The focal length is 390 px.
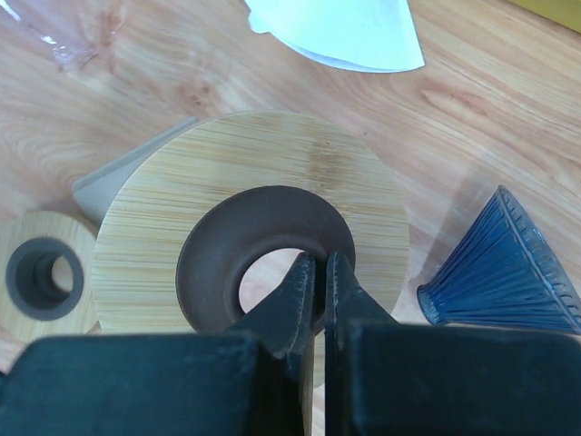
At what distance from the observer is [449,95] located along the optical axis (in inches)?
10.35

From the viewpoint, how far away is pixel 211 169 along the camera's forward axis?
13.4 cm

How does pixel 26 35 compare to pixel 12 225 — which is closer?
pixel 12 225

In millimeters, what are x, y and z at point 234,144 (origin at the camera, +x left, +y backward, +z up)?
(19, -134, 25)

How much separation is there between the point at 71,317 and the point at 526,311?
30.3 cm

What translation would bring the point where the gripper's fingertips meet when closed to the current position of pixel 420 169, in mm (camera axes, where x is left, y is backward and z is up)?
(-86, -119, 51)

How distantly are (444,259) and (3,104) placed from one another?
36.3cm

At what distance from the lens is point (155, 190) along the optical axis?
134 mm

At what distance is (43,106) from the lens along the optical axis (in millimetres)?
321

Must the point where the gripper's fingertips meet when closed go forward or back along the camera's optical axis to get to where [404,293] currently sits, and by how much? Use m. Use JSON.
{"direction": "forward", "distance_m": 0.123}

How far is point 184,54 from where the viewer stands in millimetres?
298

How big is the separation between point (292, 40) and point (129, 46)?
0.422 feet

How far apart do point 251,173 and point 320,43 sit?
173 millimetres

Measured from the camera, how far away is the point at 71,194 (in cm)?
31.8

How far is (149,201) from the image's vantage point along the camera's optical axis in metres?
0.134

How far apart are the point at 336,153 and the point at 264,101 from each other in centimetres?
16.4

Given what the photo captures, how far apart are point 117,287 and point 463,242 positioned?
0.639ft

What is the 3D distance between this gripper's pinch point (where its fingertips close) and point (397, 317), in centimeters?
15.3

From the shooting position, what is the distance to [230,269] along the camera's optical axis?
0.427 ft

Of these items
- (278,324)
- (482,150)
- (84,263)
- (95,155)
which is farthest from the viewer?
(95,155)

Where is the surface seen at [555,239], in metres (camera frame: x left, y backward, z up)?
(-0.182, -0.253, -0.015)

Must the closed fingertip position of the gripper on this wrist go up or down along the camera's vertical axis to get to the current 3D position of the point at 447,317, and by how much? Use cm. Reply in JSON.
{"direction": "down", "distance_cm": 4.6}

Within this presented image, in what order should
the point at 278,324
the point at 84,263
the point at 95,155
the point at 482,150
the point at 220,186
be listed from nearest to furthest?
the point at 278,324
the point at 220,186
the point at 482,150
the point at 84,263
the point at 95,155

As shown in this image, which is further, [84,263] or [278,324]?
[84,263]

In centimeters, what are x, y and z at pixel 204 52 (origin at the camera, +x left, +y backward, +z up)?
(6.3, -29.5, 12.4)

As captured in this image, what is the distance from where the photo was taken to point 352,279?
4.37 inches

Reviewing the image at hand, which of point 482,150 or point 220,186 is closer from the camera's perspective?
point 220,186
